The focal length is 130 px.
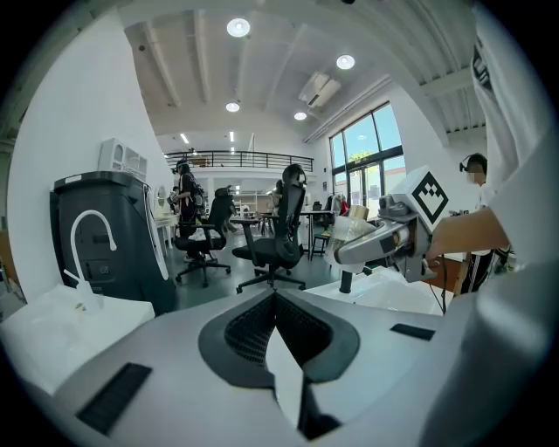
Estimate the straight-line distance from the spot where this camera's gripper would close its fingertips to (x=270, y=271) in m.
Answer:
1.194

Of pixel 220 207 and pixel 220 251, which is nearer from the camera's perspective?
pixel 220 207

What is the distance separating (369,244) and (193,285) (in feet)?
5.240

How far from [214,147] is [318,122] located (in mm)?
4787

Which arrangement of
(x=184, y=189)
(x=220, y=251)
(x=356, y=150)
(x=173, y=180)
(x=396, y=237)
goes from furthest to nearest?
1. (x=356, y=150)
2. (x=173, y=180)
3. (x=220, y=251)
4. (x=184, y=189)
5. (x=396, y=237)

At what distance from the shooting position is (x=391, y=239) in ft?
0.438

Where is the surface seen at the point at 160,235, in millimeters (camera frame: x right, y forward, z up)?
(-2094, 1913, -200)

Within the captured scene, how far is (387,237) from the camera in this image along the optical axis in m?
0.135

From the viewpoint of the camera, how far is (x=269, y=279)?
1.184 meters

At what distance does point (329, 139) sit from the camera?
5326 millimetres

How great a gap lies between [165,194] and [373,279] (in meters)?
4.112

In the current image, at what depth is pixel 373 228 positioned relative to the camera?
0.553 ft

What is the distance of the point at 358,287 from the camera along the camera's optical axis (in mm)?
465

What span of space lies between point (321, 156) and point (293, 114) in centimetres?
239.0

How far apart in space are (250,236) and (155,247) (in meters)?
0.725

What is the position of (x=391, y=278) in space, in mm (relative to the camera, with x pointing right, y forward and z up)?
(543, 478, -259)

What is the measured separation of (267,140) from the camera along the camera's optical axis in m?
5.399

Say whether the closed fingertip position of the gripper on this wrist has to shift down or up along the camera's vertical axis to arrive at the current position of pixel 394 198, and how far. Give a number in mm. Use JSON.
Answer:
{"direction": "up", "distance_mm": 94}

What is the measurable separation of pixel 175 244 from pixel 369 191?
5.490m

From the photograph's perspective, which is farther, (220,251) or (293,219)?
(220,251)

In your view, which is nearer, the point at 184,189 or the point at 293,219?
the point at 293,219

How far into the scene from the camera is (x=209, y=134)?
4682 mm

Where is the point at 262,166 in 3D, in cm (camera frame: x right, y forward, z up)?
(-64.5, 566.6, 263.3)

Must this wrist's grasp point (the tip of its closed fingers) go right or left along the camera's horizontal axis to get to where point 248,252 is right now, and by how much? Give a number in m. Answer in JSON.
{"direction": "left", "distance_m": 0.235}

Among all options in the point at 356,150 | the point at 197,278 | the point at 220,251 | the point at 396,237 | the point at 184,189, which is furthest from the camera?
the point at 356,150

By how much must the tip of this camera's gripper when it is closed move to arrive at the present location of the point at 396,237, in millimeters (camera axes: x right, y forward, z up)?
(145, 23, 36)

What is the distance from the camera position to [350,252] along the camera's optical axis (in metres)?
0.152
